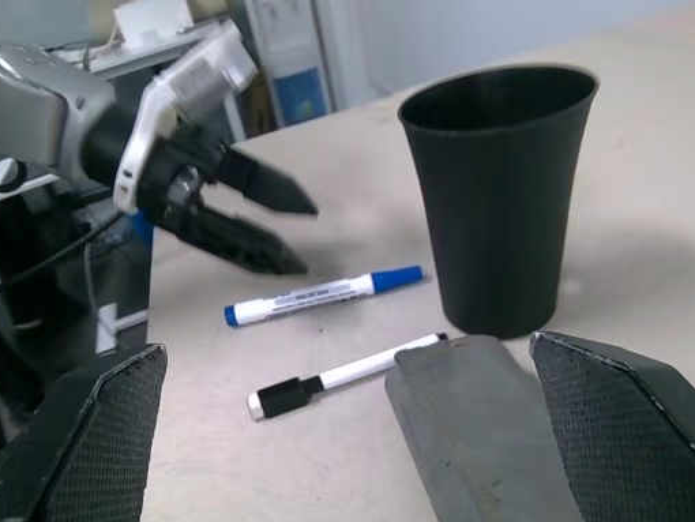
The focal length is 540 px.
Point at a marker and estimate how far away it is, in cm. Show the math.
Location: (383, 280)
Edges: (225, 317), (421, 272)
Size in pixels = √((421 − 225)² + (317 − 272)²) = 201 px
Physical size ≈ 12.7 cm
Distance = focal length × physical size ÷ size in pixels = 540 × 12.7 ÷ 201 = 34.1 cm
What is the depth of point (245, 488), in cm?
24.8
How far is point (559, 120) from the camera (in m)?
0.216
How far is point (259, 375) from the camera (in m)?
0.309
